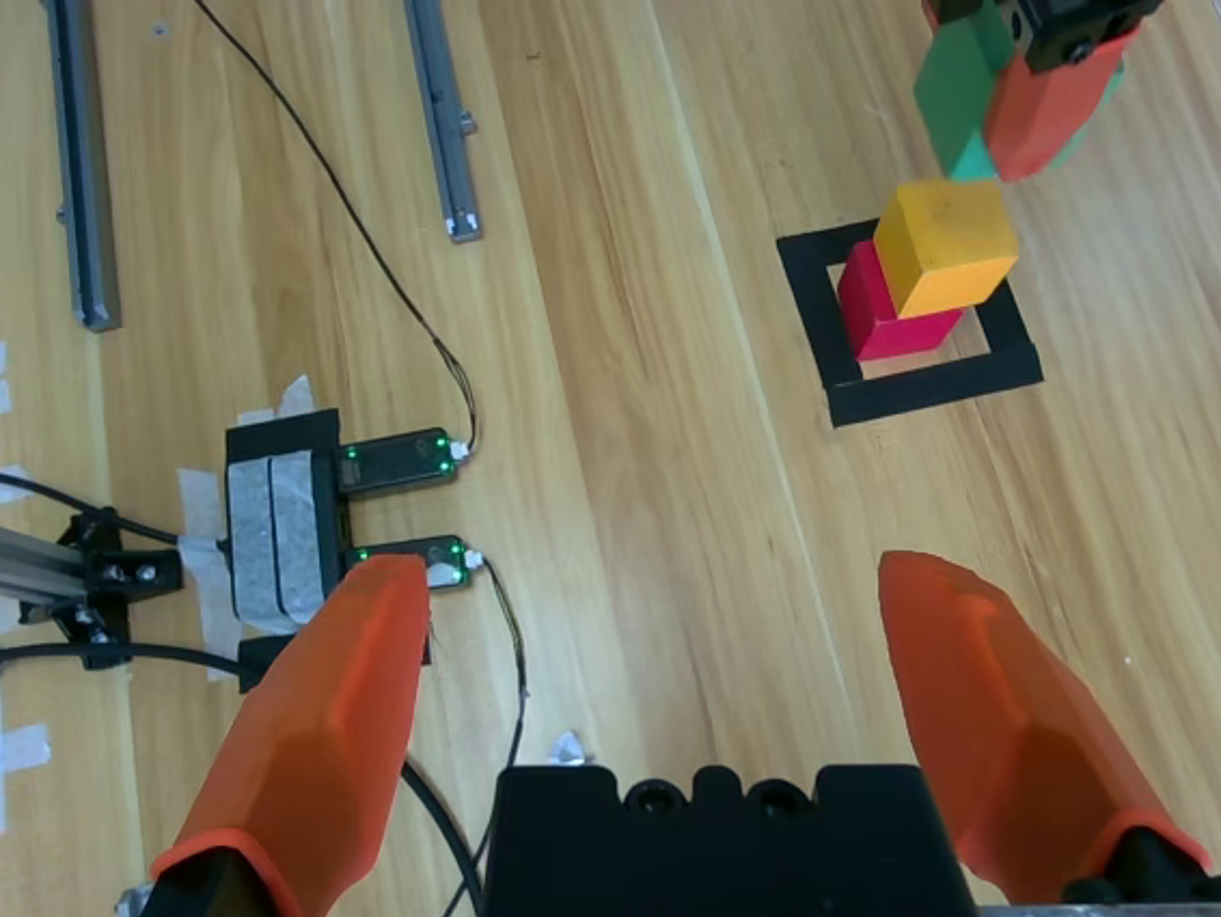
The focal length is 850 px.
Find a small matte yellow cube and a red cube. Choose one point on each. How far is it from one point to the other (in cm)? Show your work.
Small matte yellow cube: pixel (945, 236), depth ≈ 32.3 cm
Red cube: pixel (883, 335), depth ≈ 37.7 cm
Offset in the image plane ≈ 2.7 cm
Depth offset = 37.7 - 32.3 = 5.4 cm
Distance = √(offset in the image plane² + depth offset²) = √(2.7² + 5.4²) = 6.0 cm
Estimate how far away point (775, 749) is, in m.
0.365
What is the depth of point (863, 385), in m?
0.399
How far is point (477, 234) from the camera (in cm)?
42.0
